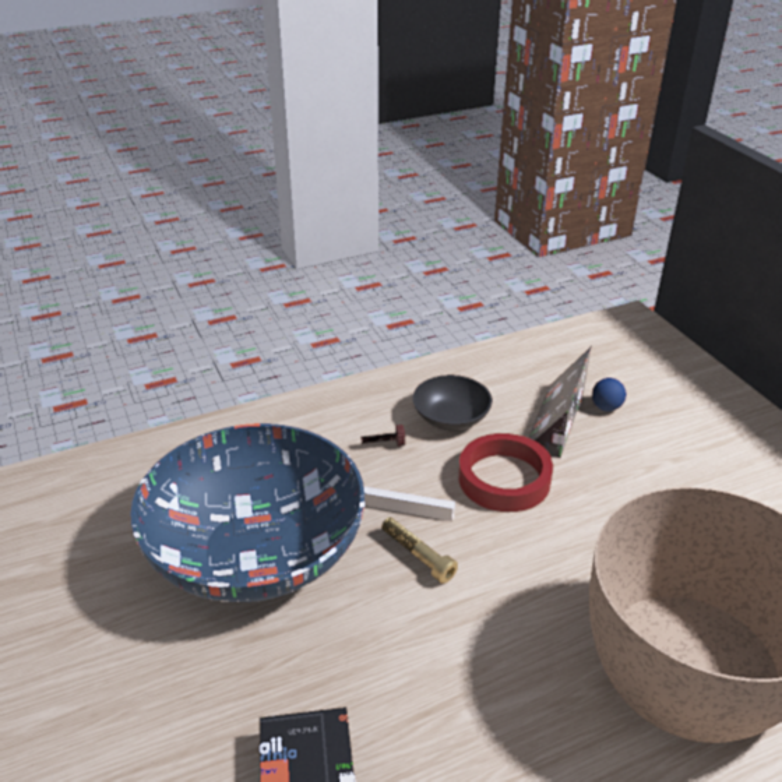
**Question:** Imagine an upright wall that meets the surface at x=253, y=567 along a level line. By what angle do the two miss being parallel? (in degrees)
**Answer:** 90

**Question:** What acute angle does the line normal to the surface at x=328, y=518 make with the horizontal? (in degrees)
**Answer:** 56

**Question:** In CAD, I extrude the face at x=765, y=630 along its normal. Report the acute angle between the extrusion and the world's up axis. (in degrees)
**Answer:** 64

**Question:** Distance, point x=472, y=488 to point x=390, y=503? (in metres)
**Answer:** 0.085

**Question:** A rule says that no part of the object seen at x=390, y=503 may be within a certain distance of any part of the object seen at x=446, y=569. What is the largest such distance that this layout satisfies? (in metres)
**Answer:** 0.024

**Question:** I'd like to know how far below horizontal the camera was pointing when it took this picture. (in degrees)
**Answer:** 37

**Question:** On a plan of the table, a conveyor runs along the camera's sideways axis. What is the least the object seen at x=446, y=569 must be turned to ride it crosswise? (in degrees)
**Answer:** 43

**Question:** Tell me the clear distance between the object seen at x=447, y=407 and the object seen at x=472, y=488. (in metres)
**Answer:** 0.022

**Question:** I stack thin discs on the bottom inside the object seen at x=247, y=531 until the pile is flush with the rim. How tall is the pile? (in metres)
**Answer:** 0.065

